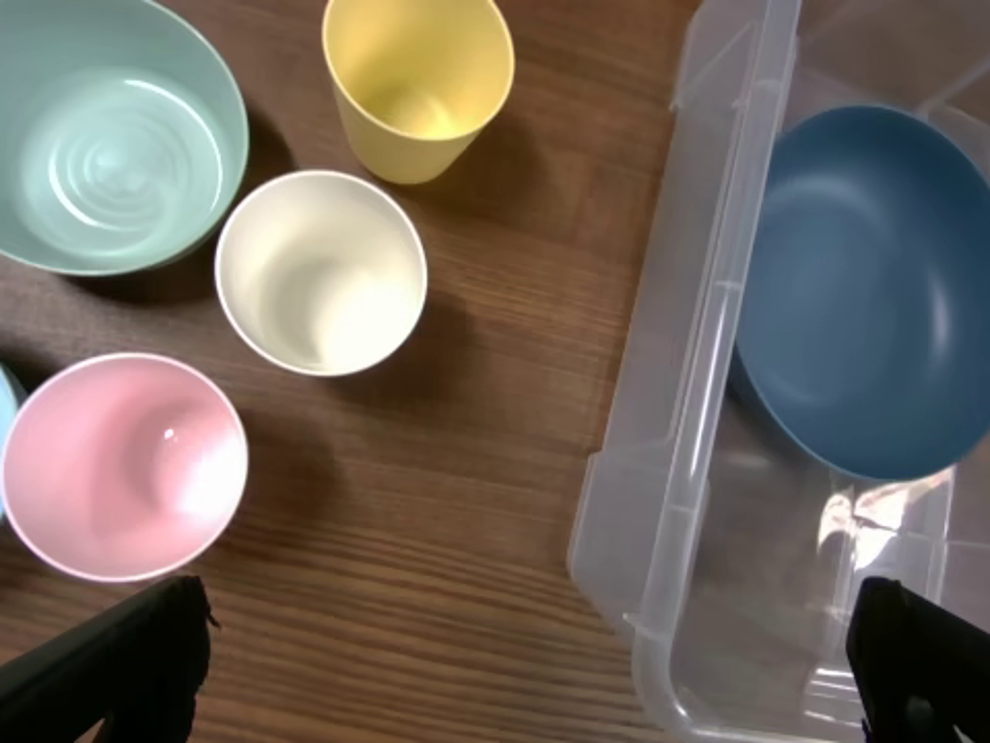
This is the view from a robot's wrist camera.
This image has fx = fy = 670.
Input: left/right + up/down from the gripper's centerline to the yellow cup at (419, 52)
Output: left 5.6 centimeters / up 7.0 centimeters
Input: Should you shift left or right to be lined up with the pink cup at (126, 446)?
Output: left
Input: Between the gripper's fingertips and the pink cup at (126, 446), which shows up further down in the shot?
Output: the gripper's fingertips
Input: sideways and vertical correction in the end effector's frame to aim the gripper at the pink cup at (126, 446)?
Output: left 18.1 centimeters / down 8.7 centimeters
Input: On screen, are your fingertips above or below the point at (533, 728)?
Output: above
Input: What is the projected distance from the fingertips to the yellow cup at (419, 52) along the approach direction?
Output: 28.6 centimeters
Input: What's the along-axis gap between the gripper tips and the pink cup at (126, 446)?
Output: 17.9 centimeters
